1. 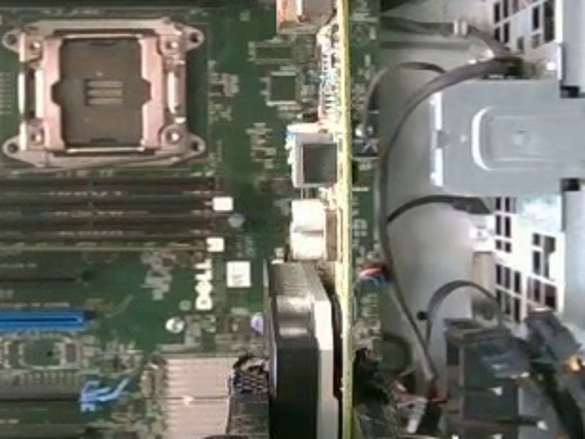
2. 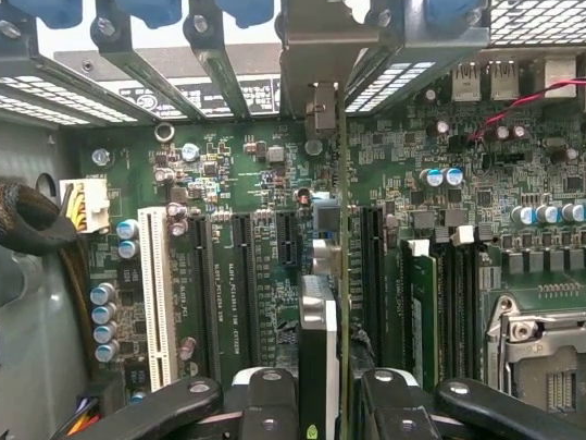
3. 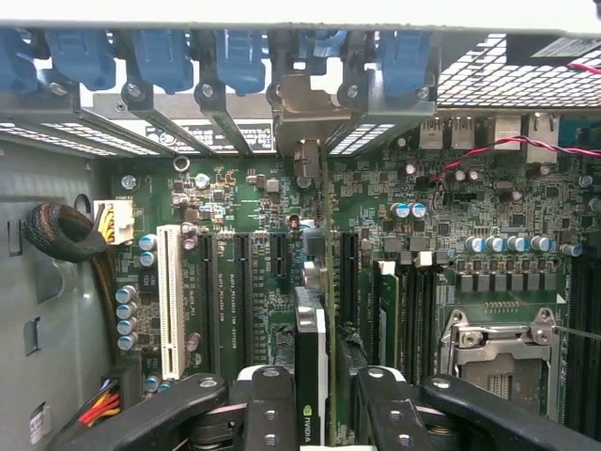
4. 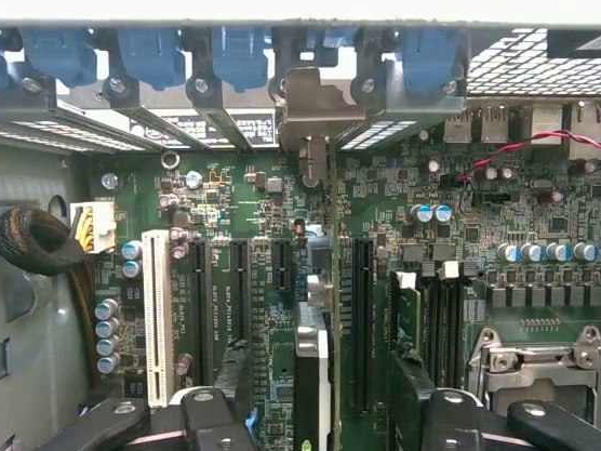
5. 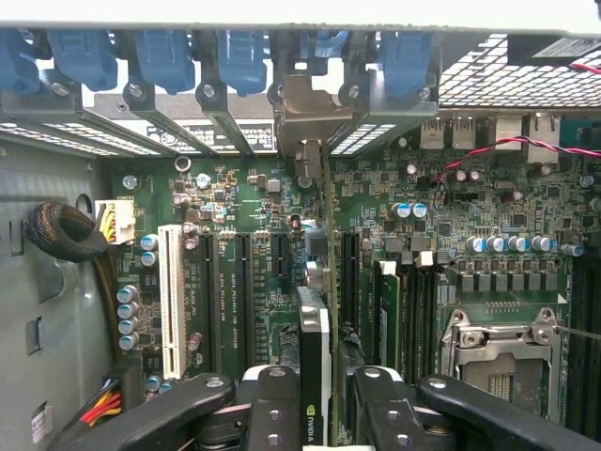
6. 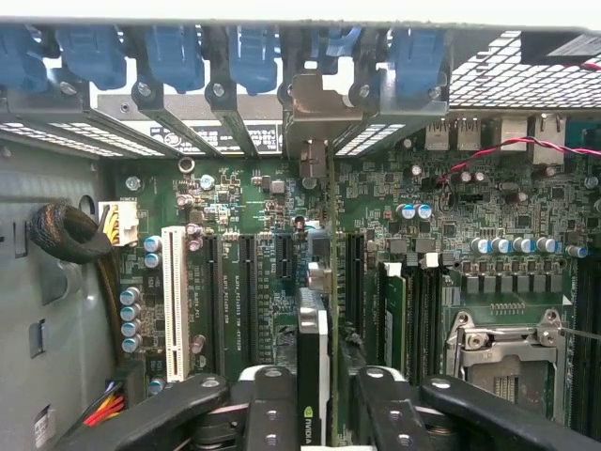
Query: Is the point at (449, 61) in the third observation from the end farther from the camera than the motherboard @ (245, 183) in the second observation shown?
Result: nope
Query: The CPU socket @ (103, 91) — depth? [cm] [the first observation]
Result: 37.7
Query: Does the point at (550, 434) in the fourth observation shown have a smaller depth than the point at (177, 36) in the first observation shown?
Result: yep
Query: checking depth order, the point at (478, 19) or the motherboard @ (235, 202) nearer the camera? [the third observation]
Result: point at (478, 19)
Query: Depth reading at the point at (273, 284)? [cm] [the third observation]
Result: 21.9
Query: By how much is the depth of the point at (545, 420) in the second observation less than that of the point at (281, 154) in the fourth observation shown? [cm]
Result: 13.0
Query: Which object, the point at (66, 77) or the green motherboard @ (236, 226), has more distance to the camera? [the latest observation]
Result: green motherboard @ (236, 226)
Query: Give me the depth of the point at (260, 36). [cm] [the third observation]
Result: 9.2
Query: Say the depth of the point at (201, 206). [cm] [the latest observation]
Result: 21.2
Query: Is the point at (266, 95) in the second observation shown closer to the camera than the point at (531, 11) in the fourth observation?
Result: nope
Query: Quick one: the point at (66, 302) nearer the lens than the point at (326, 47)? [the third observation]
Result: nope
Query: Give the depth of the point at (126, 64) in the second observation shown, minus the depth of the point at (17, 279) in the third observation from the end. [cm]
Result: -6.2
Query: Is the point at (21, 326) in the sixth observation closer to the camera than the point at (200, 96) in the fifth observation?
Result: nope
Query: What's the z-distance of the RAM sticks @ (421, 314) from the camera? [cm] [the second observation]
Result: 19.4
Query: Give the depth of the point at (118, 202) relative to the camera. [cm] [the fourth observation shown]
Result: 21.2
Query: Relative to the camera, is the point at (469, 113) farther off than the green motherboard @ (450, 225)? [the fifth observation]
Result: nope
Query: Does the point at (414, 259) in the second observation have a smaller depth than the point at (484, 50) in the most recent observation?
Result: nope
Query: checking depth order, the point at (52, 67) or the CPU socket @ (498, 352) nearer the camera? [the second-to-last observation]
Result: point at (52, 67)
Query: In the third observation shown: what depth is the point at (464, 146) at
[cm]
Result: 20.2
